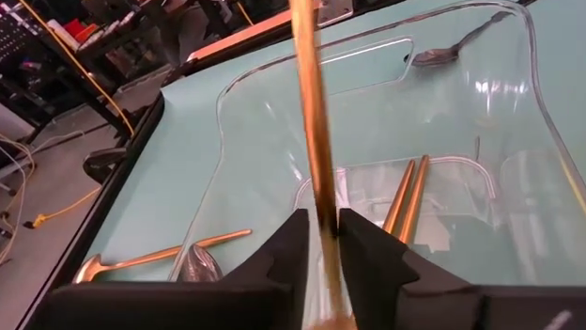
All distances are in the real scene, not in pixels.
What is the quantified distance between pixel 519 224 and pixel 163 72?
3.715 metres

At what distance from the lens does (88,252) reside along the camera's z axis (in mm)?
339

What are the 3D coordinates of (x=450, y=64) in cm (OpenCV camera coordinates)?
(14.7, -9.4, 28.2)

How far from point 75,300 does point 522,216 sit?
21.4 centimetres

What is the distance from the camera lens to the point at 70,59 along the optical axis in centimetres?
178.7

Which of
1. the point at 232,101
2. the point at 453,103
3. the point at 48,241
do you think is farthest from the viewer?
the point at 48,241

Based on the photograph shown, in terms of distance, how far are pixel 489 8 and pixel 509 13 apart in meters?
0.021

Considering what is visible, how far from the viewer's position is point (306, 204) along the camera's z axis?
252 millimetres

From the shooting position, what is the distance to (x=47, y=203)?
2589mm

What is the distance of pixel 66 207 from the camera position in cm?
241.0

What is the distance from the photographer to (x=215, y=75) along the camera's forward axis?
46.0cm

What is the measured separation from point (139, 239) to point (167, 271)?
68 mm

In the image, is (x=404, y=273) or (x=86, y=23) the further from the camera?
(x=86, y=23)

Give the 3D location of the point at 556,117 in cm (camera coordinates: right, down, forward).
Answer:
(18.0, -3.3, 20.6)

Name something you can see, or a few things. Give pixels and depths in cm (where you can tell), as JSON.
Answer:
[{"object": "gold spoon", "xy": [161, 256], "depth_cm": 27.8}, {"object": "clear tray", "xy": [516, 108]}, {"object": "gold utensil", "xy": [310, 118]}]

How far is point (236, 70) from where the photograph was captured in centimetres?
45.0

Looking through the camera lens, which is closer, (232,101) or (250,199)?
(250,199)

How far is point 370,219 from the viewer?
21.8cm
